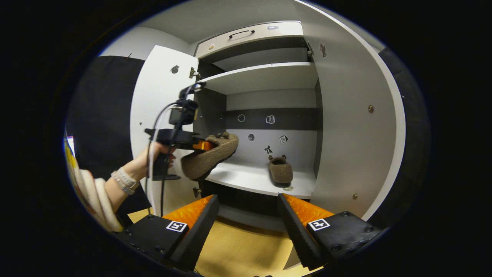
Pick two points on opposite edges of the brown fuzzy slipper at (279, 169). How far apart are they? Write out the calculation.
Real size ≈ 7.6 cm
Endpoints: (269, 170), (292, 169)
Size in the image = √((292 - 269)² + (170 - 169)²) = 23 px
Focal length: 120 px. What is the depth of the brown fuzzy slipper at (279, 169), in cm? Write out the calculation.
Depth = focal length · real size / size in the image = 120 · 7.6 / 23 = 39.7 cm
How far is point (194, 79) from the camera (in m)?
0.452
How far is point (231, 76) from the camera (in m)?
0.424
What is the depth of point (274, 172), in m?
0.396
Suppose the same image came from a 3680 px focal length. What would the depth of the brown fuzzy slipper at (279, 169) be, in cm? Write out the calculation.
Depth = focal length · real size / size in the image = 3680 · 7.6 / 23 = 1216.0 cm
